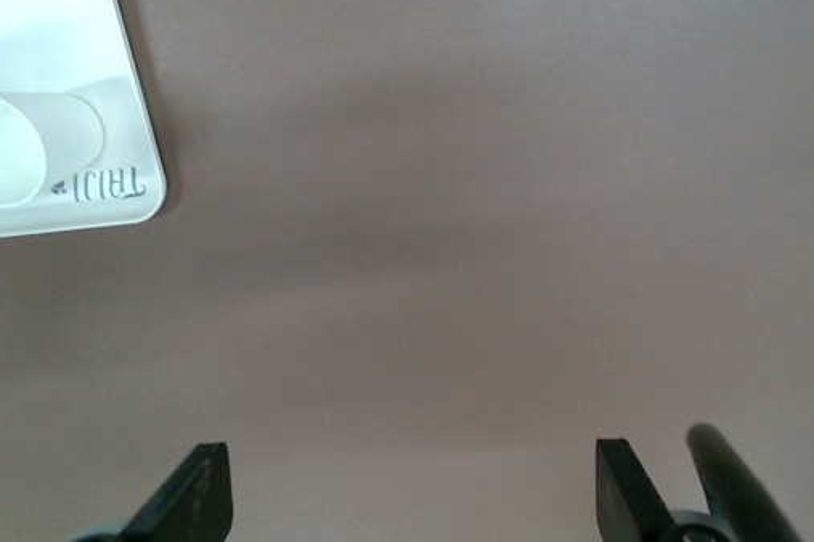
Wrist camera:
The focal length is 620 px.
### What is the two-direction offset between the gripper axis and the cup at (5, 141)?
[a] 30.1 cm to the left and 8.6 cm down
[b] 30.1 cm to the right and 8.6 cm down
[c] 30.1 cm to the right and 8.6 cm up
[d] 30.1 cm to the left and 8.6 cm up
d

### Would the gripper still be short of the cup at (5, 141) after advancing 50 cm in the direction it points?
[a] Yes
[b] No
b

